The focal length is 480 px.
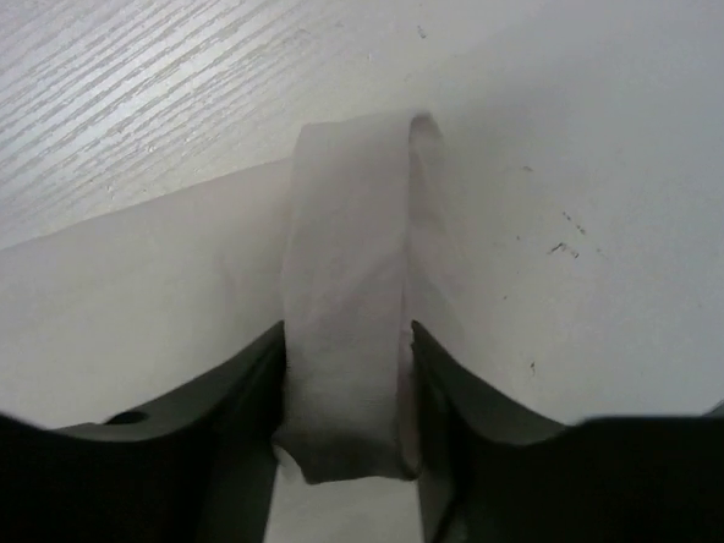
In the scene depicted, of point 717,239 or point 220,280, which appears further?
point 717,239

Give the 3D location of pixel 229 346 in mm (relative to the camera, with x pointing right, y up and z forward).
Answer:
(-51, -29, 184)

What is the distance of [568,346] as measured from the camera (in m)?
0.214

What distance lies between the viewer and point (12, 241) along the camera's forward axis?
0.161 meters

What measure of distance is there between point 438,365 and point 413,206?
0.092m

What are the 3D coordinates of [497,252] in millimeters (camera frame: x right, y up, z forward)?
(55, 8, 196)

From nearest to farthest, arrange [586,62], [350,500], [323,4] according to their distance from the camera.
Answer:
[323,4] → [586,62] → [350,500]

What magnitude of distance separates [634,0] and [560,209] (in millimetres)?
82

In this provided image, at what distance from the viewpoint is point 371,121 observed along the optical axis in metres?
0.172

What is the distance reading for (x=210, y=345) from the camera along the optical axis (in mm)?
182

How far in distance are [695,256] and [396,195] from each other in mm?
158

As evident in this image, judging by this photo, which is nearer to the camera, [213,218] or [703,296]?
[213,218]

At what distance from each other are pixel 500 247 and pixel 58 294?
167mm

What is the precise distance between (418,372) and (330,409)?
0.105 feet

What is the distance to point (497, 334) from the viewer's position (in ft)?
0.675

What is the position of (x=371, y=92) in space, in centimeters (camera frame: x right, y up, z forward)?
(0.3, 6.4, 17.1)

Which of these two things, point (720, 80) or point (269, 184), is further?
point (720, 80)

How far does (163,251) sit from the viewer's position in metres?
0.170

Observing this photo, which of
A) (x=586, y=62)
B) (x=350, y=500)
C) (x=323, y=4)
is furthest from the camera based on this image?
(x=350, y=500)

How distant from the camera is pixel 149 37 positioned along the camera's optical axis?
15.4 centimetres

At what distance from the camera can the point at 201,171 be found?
16.7 centimetres

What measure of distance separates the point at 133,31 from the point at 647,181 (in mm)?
204

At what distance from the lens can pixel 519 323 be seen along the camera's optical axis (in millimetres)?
206
